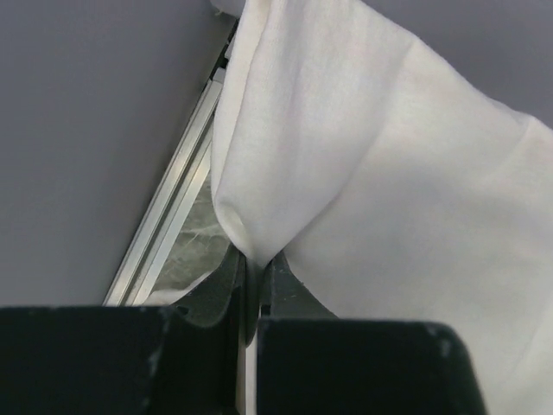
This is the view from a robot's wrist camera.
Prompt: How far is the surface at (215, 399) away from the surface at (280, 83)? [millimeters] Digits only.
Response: 119

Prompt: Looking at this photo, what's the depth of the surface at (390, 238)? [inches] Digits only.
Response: 6.2

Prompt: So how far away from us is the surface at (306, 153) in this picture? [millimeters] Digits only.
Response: 145

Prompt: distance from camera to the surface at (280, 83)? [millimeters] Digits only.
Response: 140

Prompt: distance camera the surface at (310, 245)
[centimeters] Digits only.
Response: 15.3

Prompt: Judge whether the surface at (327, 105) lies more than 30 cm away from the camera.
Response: No

